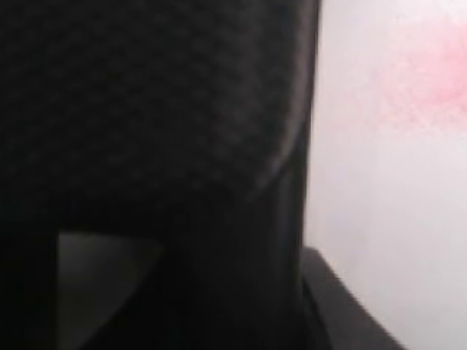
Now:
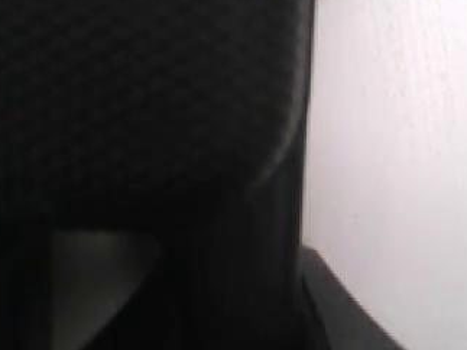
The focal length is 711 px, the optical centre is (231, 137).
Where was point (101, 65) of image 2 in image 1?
moved
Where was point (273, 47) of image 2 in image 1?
moved
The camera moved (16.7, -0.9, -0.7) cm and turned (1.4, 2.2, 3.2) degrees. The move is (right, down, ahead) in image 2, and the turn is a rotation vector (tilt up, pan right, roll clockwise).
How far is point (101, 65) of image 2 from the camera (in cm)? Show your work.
In image 1: it moved, so can't triangulate
Depth ≈ 6.9 cm
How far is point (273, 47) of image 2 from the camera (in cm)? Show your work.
In image 1: it moved, so can't triangulate
Depth ≈ 7.1 cm
